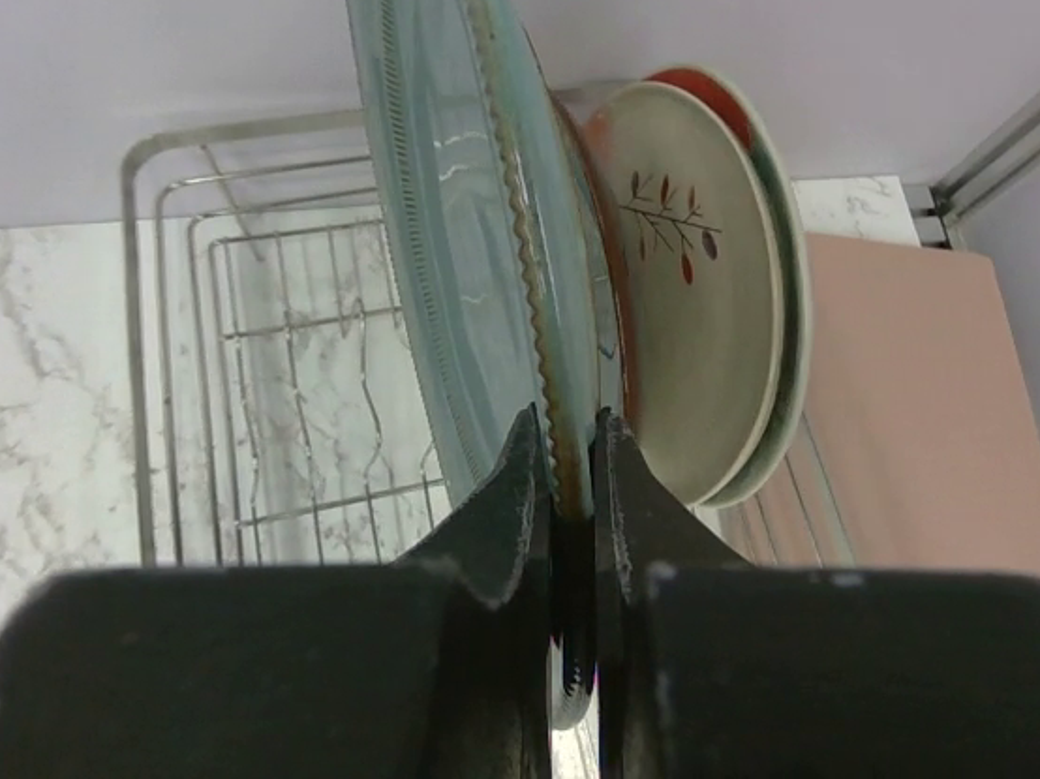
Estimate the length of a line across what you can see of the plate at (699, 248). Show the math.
Physical size ≈ 18.0 cm
Edge pixels: (664, 84), (728, 479)
Apparent size = √((728 − 664)² + (479 − 84)²) = 400 px
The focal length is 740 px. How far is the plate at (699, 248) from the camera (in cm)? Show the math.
Depth = focal length × physical size ÷ apparent size = 740 × 18.0 ÷ 400 = 33.3 cm
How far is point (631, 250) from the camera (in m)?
0.382
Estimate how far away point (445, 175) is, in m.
0.184
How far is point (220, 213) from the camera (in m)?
0.453
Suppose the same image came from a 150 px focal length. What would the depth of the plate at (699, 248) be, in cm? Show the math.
Depth = focal length × physical size ÷ apparent size = 150 × 18.0 ÷ 400 = 6.8 cm
